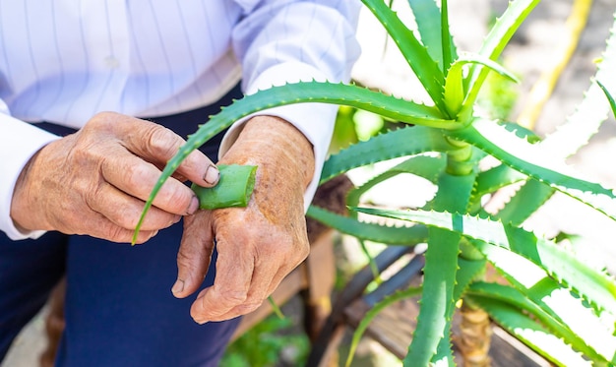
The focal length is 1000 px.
Compute the depth of the cut aloe vera piece at pixel <228, 188> in camera coordinates.
A: 739 mm
B: 365 mm
A: 739 mm
Does the aloe vera leaf at pixel <285, 99> lie farther from the camera than the surface at <66, 16>?
A: No
B: Yes
A: No
The surface at <86, 218> is less than 500 mm from camera, true?
A: Yes
B: No
B: No
Camera-to-surface at <105, 184> range?
A: 755 mm
B: 352 mm
A: 755 mm
I want to know how far the surface at <133, 138> is from the camera.
A: 3464 mm
B: 766 mm
C: 360 mm
D: 1629 mm
B: 766 mm
Could you tell me how far apart the aloe vera leaf at pixel <285, 99> and the surface at <86, 218> really are?
A: 105 mm
B: 719 mm
C: 200 mm
D: 379 mm
C: 200 mm
